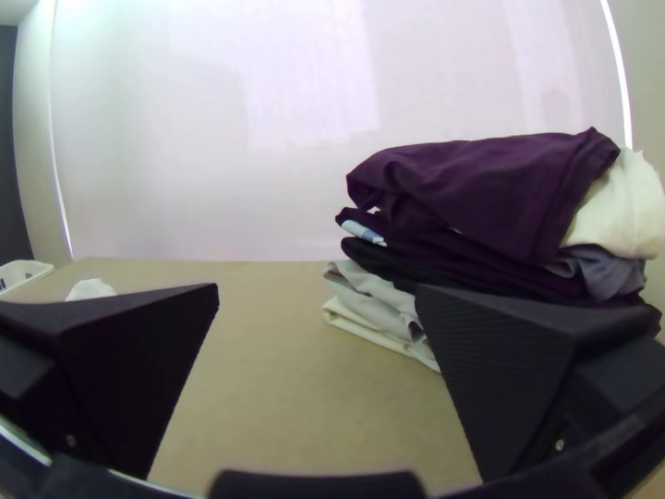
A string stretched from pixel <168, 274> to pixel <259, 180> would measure 29.7 cm.
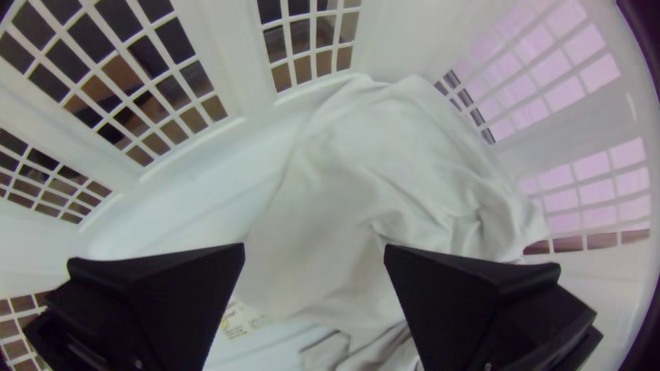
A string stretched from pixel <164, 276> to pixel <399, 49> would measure 24.9 cm.
